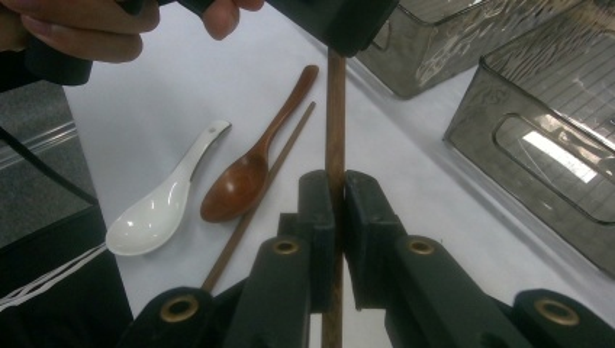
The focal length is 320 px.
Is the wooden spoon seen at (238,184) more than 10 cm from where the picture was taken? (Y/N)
Y.
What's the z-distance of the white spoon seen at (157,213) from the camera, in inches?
9 in.
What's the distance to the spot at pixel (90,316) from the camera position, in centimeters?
24 cm.
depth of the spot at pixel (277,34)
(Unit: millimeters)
342 mm.
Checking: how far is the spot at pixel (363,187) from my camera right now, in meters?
0.09 m.
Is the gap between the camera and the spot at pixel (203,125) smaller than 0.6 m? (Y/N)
Y.
